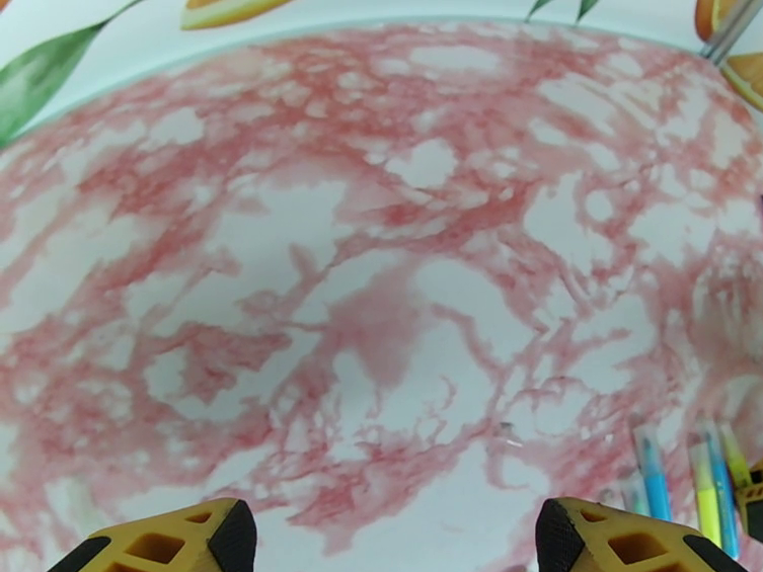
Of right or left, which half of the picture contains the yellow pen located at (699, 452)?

right

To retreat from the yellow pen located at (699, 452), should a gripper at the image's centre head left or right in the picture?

left

